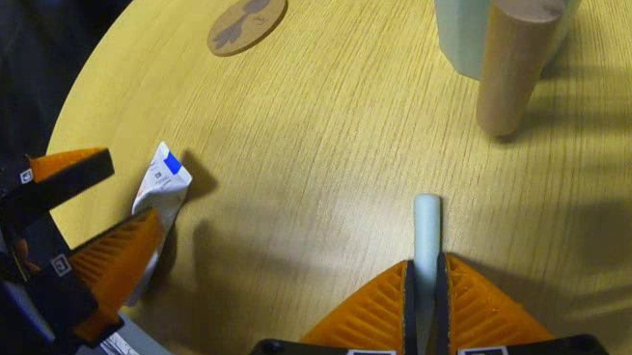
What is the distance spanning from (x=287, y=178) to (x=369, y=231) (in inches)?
2.42

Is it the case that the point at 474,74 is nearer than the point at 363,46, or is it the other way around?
the point at 474,74

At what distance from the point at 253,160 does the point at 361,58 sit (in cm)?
10.5

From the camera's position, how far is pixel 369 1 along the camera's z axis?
0.203m

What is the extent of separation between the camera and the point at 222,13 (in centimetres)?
28.0

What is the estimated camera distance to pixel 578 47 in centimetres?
12.6

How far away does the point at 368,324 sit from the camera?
0.096m

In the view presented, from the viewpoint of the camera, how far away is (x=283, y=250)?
0.180m

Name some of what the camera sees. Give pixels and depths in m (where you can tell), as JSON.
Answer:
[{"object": "light blue cup", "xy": [481, 0]}, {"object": "toothpaste", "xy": [165, 169], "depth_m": 0.211}, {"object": "pale toothbrush", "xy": [425, 229], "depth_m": 0.142}, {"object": "coaster", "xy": [247, 22], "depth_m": 0.246}]

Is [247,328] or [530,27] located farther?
[247,328]

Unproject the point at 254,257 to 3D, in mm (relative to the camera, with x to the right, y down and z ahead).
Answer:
(-42, 56, 188)

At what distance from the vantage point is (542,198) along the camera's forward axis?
0.124 m

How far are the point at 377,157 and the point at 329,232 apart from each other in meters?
0.054

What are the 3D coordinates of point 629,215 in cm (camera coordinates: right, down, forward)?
(15.7, 3.2, 9.8)

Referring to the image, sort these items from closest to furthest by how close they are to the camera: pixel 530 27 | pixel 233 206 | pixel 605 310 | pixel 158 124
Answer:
pixel 530 27
pixel 605 310
pixel 233 206
pixel 158 124

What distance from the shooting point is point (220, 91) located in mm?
237

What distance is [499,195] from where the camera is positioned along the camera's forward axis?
0.443ft

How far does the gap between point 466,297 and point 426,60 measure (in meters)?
0.154
